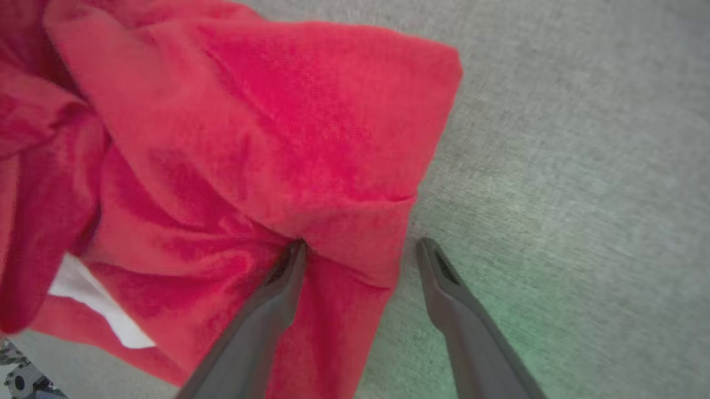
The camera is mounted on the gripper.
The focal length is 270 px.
(1) The point at [442, 242] — depth?
Solution: The depth is 3.7 inches.
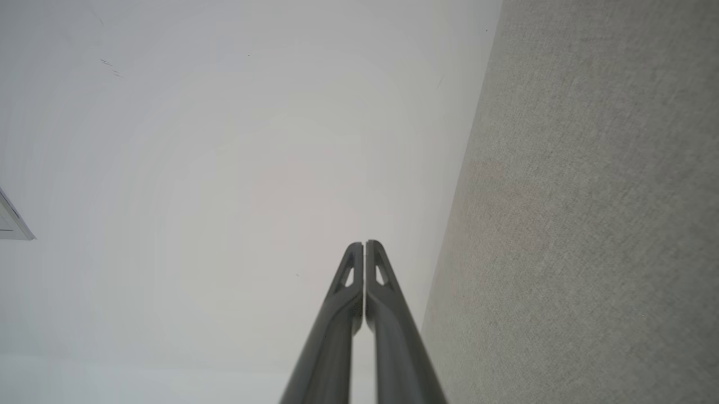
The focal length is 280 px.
(2) The point at [274, 214] — depth?
Solution: The depth is 22.8 inches.
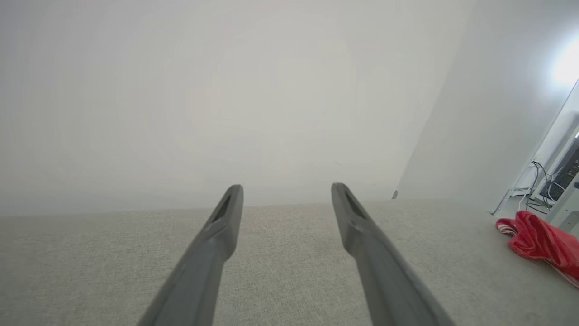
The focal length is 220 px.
(3) The point at [43, 17] — depth?
Solution: The depth is 10.8 inches.
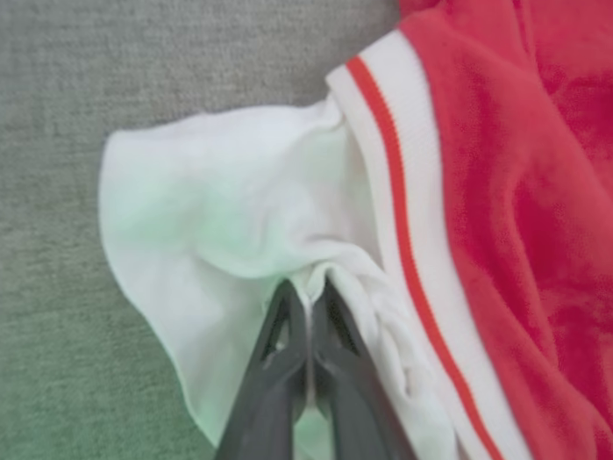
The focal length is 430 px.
(4) The point at [5, 187] — depth?
Solution: The depth is 4.0 inches.
